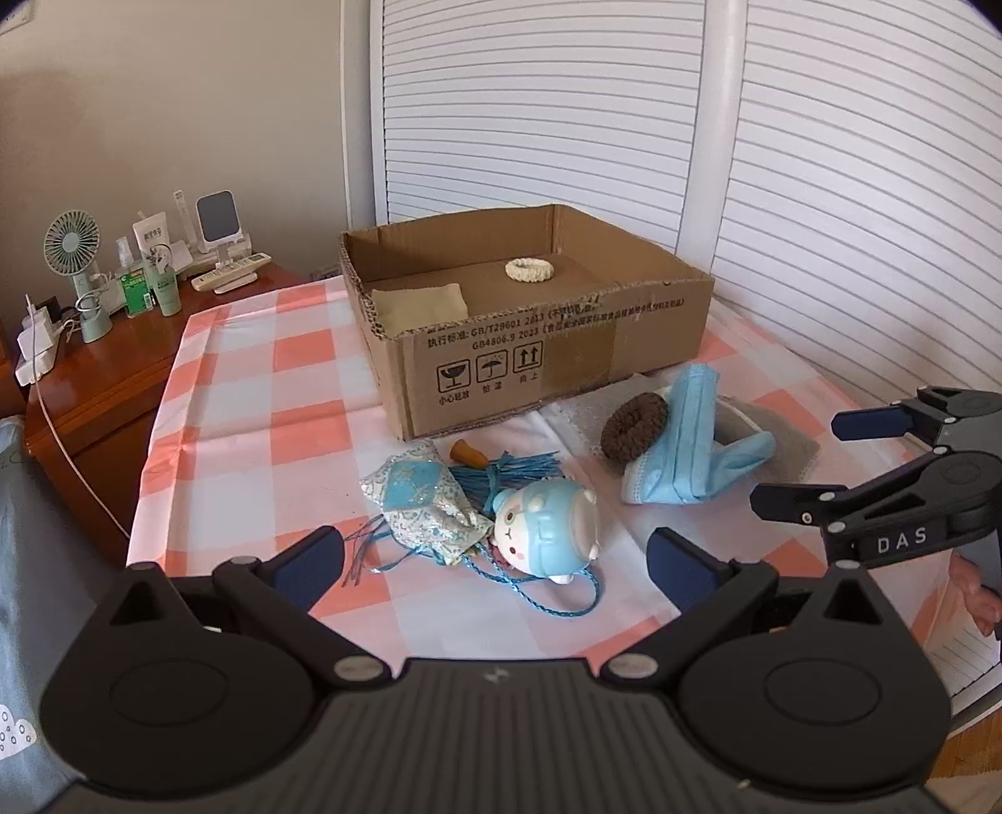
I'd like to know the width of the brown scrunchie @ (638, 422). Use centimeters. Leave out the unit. 4.8
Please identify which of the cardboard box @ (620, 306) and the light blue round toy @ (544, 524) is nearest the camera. light blue round toy
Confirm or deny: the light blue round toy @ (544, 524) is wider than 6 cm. no
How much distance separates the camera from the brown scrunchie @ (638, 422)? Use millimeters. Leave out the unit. 279
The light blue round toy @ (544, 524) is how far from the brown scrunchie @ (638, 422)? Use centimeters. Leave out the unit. 11.5
